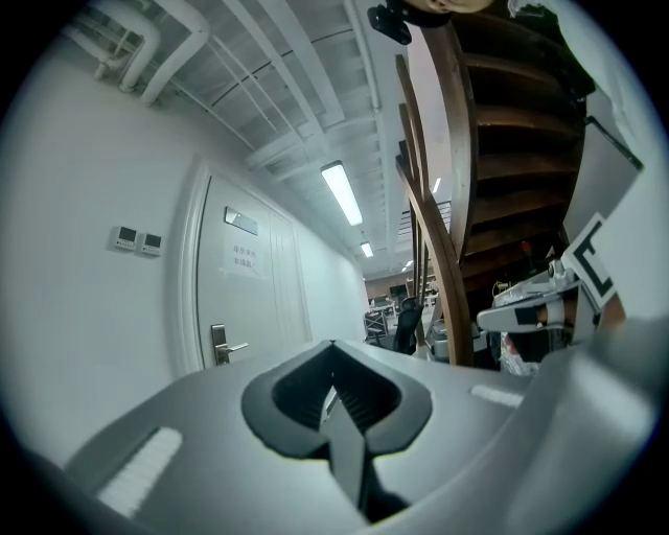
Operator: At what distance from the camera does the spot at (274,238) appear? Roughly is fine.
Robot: approximately 1.2 m
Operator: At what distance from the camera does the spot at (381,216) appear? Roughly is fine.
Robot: approximately 2.7 m
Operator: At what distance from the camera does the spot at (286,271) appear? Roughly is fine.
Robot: approximately 1.3 m
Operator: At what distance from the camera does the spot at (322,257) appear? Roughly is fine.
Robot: approximately 2.2 m
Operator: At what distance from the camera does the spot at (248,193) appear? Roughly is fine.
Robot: approximately 1.0 m
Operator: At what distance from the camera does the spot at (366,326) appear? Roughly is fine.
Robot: approximately 3.6 m
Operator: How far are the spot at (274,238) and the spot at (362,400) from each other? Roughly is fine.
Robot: approximately 1.3 m
